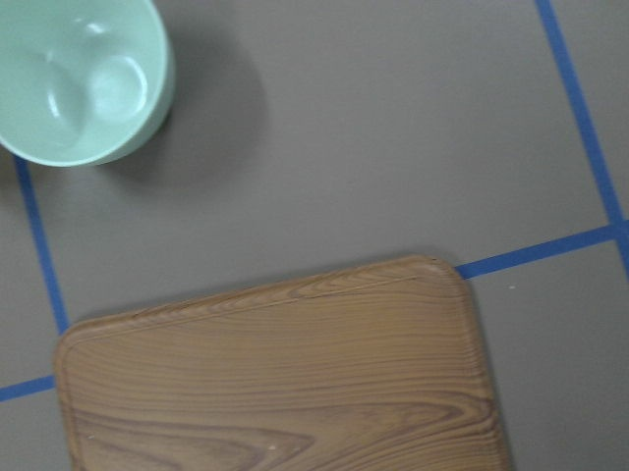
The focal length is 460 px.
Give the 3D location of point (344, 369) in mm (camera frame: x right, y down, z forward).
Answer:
(20, 89, 309)

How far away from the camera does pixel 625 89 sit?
1.010 feet

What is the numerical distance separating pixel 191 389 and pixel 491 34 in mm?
327

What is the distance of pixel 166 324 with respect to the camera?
0.326m

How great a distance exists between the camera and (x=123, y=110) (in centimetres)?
34.0

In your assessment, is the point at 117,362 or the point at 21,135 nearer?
the point at 21,135

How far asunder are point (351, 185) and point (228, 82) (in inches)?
4.78

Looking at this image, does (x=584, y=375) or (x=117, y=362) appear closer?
(x=584, y=375)

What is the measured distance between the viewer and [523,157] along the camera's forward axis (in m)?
0.314

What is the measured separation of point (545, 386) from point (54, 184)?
0.385 metres

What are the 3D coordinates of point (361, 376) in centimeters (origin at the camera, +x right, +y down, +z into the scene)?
(3.1, 9.3, 30.8)

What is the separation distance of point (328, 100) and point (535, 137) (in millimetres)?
146

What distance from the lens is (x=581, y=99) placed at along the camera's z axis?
310 mm

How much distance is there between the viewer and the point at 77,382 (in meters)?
0.332

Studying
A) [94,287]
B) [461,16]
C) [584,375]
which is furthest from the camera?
[94,287]

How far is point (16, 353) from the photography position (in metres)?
0.350

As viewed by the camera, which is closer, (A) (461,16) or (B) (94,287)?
(A) (461,16)

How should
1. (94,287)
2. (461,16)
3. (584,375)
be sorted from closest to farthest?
1. (584,375)
2. (461,16)
3. (94,287)

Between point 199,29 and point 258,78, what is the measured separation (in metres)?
0.062

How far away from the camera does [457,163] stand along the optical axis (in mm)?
318

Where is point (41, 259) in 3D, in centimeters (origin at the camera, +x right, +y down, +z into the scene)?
(-21.0, 1.6, 35.2)

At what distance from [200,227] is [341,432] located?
0.576 ft

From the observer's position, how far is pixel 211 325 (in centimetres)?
32.2
